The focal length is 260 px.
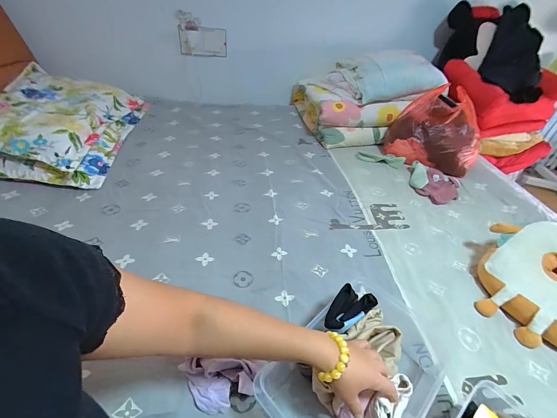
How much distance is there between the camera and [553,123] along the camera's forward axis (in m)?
1.71

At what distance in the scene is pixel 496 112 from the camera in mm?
1220

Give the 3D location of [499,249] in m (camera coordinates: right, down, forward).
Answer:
(0.588, 0.109, 0.701)

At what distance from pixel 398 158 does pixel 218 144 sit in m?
0.81

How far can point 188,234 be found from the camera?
81.8 centimetres

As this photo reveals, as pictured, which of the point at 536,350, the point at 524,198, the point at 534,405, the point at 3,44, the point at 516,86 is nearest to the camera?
the point at 534,405

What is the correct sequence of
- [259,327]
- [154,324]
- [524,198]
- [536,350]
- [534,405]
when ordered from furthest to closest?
1. [524,198]
2. [536,350]
3. [534,405]
4. [259,327]
5. [154,324]

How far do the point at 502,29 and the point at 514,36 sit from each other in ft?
0.21

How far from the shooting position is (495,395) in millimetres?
528

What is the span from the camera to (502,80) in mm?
1235

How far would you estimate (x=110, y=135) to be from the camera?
1.18m

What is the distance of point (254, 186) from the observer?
39.88 inches

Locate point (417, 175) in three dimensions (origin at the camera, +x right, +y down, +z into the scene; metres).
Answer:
(0.550, -0.133, 1.040)

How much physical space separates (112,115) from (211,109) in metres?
0.49

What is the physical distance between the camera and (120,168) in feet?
3.50

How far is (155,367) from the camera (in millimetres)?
526

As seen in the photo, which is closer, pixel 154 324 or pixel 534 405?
pixel 154 324

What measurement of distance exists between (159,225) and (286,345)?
62.6 centimetres

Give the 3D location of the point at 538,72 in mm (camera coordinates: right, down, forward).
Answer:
(1199, -630, 1218)

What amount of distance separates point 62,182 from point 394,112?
53.16 inches

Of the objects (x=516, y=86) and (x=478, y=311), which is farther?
(x=516, y=86)

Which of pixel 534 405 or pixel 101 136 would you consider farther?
pixel 101 136

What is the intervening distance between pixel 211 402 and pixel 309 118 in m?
1.24
